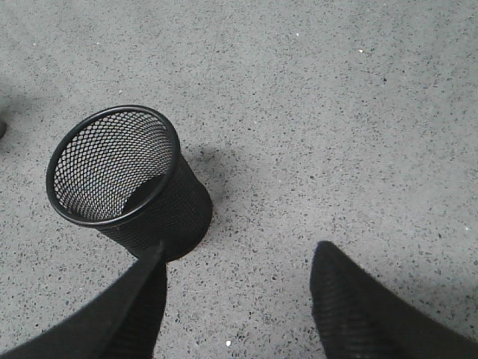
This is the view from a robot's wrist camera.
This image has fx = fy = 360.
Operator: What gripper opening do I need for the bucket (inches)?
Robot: Roughly 3.3 inches.
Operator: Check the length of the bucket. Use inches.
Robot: Around 4.9 inches long.
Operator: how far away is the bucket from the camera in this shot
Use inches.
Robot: 12.3 inches or so.
